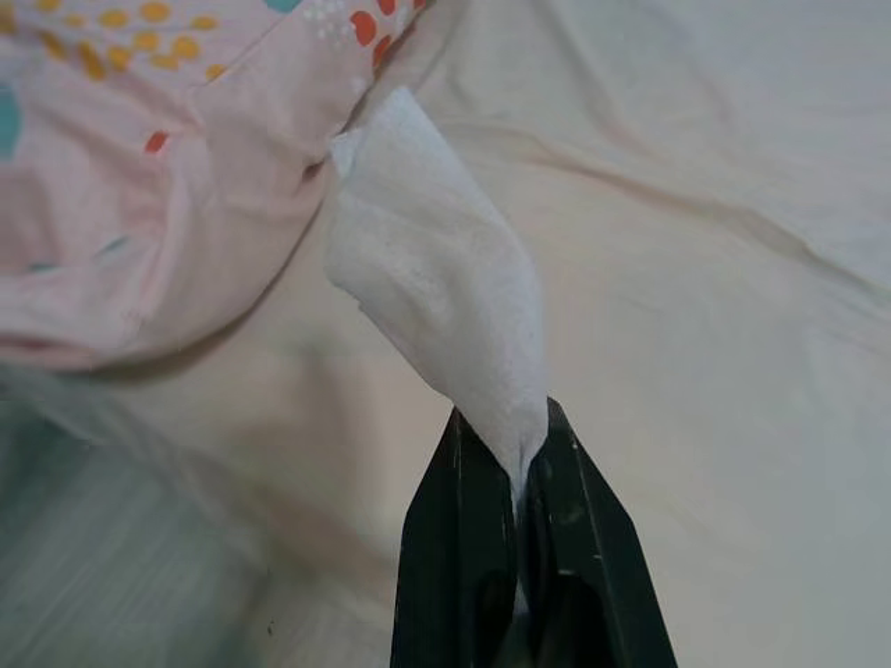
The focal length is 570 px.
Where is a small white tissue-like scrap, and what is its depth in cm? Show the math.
Position in the image: (435, 265)
Edges: (391, 341), (521, 244)
Size in the image = sqrt((521 - 391)**2 + (341 - 244)**2) = 162 px
True size ~ 2.5 cm
Distance from the camera = focal length * true size / size in the image = 570 * 2.5 / 162 = 8.8 cm
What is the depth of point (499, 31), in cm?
54.5
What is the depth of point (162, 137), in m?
0.286
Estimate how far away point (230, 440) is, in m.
0.360
